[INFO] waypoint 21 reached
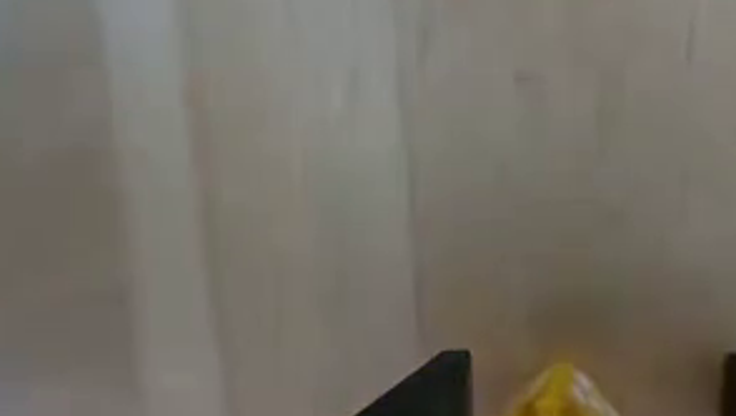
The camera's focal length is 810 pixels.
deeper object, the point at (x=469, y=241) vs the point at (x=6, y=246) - The point at (x=6, y=246)
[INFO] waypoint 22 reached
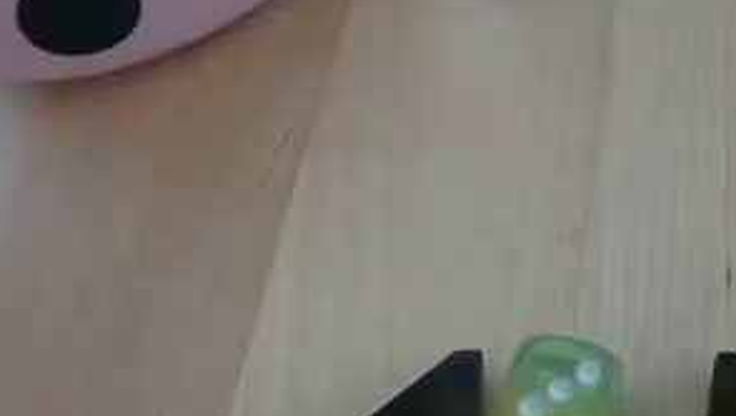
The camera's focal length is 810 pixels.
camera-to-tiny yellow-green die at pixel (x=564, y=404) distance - 98 mm
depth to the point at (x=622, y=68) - 132 mm
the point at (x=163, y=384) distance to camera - 125 mm
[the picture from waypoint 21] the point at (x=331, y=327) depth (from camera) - 116 mm
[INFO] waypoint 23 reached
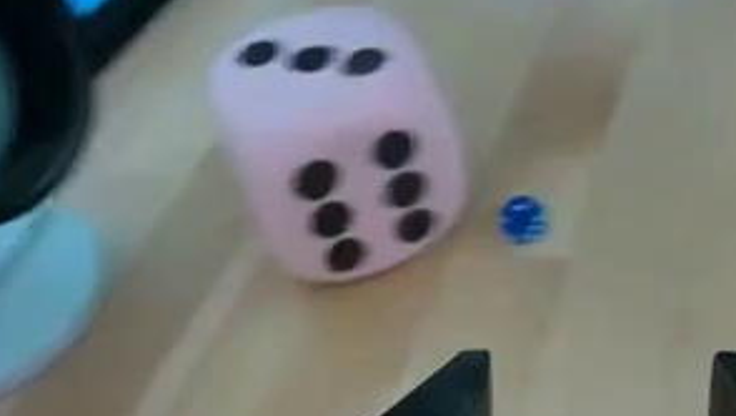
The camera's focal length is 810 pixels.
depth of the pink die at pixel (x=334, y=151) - 285 mm
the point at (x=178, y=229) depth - 384 mm
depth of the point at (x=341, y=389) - 296 mm
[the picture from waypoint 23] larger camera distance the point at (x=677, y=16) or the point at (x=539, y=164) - The point at (x=677, y=16)
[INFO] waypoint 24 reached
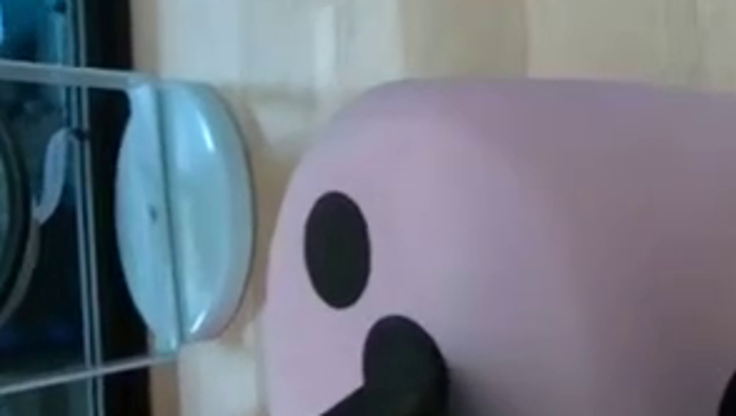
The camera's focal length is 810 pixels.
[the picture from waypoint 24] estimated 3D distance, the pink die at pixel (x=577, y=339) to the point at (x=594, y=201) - 15 mm
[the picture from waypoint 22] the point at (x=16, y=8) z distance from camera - 135 mm
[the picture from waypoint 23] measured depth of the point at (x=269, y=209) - 302 mm
